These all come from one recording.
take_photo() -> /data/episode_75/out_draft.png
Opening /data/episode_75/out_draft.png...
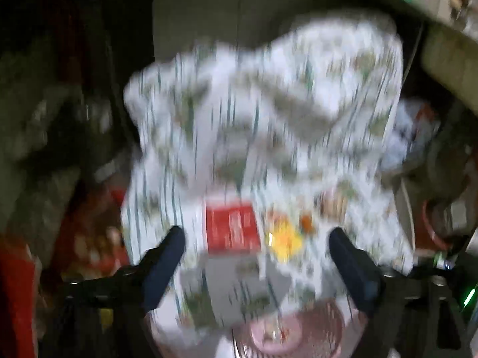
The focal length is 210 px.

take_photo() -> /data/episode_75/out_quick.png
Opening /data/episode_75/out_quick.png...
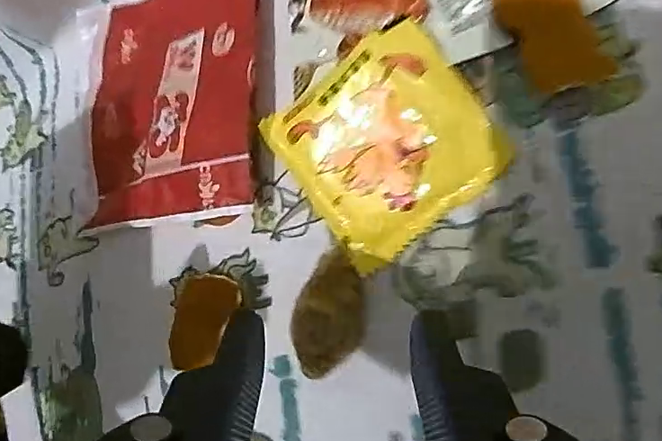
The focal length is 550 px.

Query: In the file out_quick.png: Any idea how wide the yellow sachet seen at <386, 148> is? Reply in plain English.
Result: Width-wise, the yellow sachet seen at <386, 148> comes in at 6.0cm.
